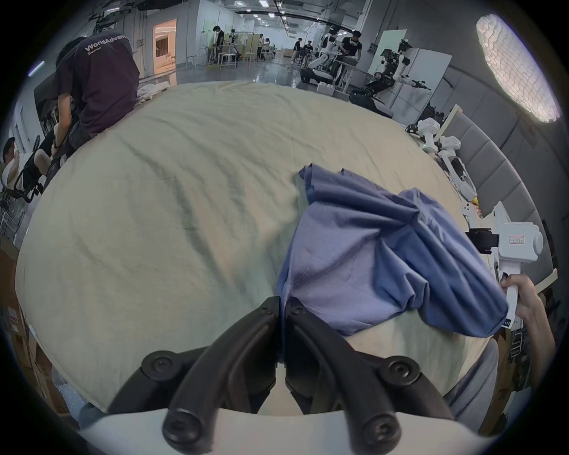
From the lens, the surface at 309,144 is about 0.338 metres away.
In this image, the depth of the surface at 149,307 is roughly 0.135 metres.
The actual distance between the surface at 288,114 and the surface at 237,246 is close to 0.418 metres.
